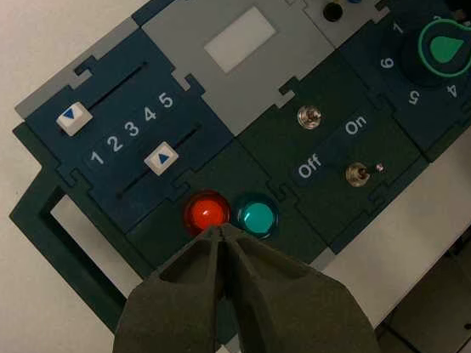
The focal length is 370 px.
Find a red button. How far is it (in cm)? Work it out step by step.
Position in the image: (207, 213)
Endpoints: (185, 219), (226, 203)
Span in the image = √((226 - 185)² + (219 - 203)²) = 44 px
Physical span ≈ 2.9 cm
Depth = focal length × physical span / span in the image = 370 × 2.9 / 44 = 24.4 cm
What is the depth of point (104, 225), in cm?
23.8
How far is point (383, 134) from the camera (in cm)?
26.3
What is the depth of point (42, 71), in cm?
32.3
